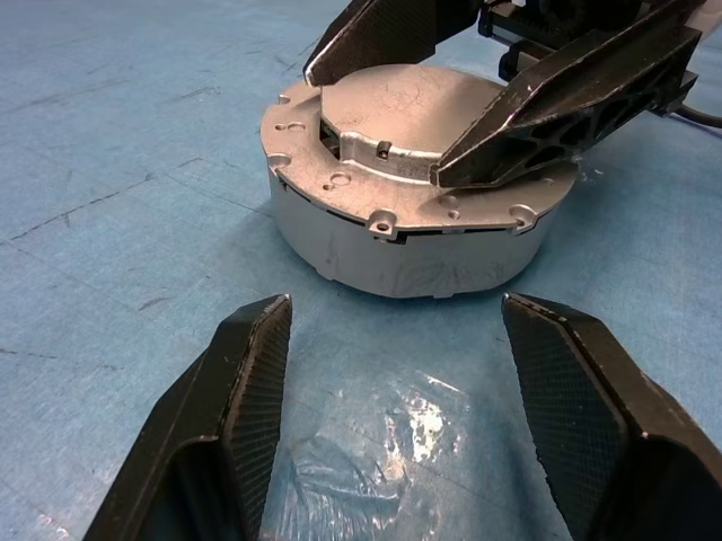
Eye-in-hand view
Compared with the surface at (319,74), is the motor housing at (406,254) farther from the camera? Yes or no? No
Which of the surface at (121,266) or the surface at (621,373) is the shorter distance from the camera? The surface at (621,373)
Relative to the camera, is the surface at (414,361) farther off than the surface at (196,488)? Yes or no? Yes
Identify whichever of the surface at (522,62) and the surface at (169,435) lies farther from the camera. The surface at (522,62)
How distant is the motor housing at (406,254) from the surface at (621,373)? 5.8 cm
